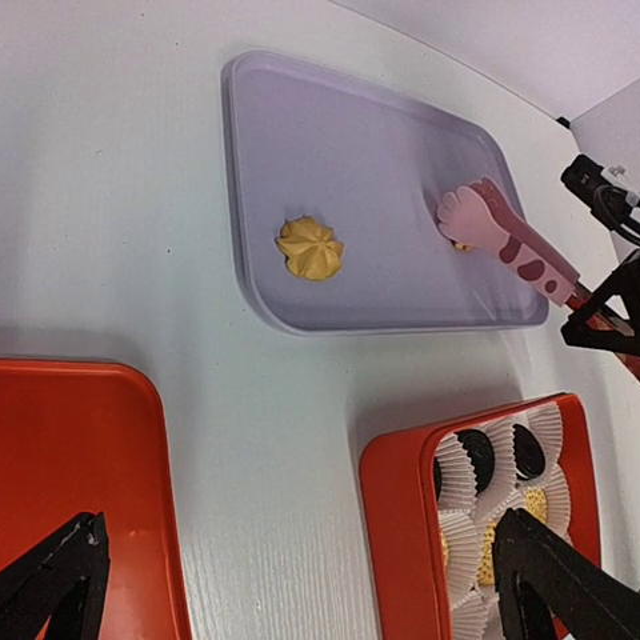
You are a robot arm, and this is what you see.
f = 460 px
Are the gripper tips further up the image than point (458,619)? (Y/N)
Y.

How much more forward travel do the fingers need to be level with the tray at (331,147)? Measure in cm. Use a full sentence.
The fingertips would come level with the tray at (331,147) after a forward move of 28.4 cm.

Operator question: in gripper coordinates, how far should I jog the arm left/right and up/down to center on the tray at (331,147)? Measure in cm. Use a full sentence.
The in-plane displacement from the gripper axis to the tray at (331,147) amounts to 2.1 cm to the right and 6.0 cm up.

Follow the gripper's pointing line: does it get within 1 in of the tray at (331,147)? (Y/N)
N

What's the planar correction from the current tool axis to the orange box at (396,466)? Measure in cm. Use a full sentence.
To center the orange box at (396,466) on the tool axis, the gripper moves 5.1 cm to the right and 8.7 cm down.

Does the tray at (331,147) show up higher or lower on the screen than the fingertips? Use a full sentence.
The tray at (331,147) is higher in the picture.

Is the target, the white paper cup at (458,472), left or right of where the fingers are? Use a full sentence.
To center on the white paper cup at (458,472), the arm must translate right.

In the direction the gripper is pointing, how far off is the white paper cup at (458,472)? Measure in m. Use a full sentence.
The axial distance from the jaws to the white paper cup at (458,472) is 0.134 m.

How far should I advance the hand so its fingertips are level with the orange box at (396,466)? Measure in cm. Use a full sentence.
Along the tool axis, the orange box at (396,466) sits beyond the tool tip by 11.3 cm.

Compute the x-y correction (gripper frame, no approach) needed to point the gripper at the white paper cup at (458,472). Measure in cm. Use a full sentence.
The sideways and vertical offset from the gripper's axis to the white paper cup at (458,472) is 9.9 cm to the right and 11.7 cm down.

